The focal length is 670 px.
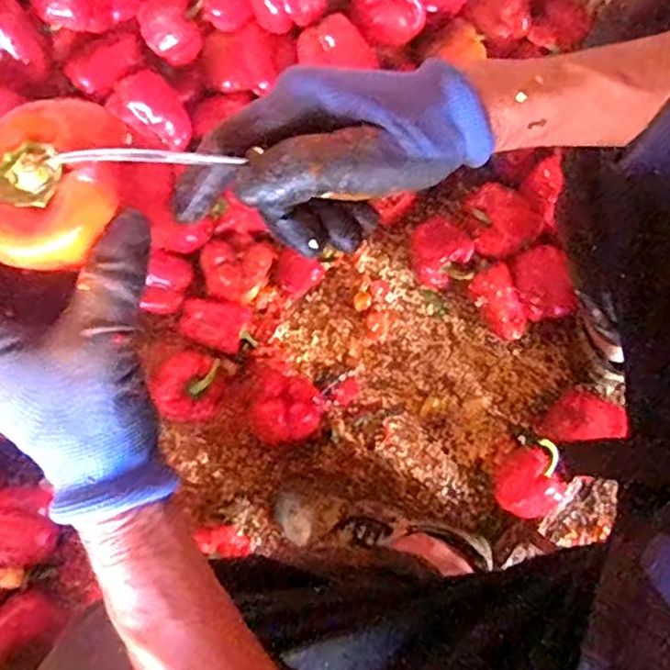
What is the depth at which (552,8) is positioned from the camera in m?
0.885

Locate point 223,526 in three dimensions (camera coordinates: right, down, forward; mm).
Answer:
(-132, 227, 790)

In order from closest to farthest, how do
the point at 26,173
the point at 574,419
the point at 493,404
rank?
the point at 26,173, the point at 574,419, the point at 493,404

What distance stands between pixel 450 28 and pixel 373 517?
1.965 feet

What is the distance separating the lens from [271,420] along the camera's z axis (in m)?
0.771

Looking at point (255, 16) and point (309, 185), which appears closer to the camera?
point (309, 185)

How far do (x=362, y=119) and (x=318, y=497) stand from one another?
0.545 meters

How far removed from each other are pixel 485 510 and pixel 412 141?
0.608m

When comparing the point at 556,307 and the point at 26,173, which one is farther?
the point at 556,307

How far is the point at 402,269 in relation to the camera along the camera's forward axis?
88.3 cm

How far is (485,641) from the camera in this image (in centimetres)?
44.4

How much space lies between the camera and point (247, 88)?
0.835 m

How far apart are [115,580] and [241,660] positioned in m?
0.070

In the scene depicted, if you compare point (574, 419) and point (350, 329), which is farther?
point (350, 329)

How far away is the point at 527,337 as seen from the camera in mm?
860

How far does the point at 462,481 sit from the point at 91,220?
25.45 inches

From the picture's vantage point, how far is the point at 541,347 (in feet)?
2.815

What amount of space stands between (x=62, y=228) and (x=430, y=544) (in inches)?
21.55

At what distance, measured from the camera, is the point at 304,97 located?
0.305 meters

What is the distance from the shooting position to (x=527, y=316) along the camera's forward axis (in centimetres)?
83.1

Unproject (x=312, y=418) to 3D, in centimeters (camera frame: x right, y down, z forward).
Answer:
(-2.6, 9.8, 78.2)

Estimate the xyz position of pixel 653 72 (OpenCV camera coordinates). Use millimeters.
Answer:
(158, -131, 330)

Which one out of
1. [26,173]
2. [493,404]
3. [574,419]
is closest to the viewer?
[26,173]
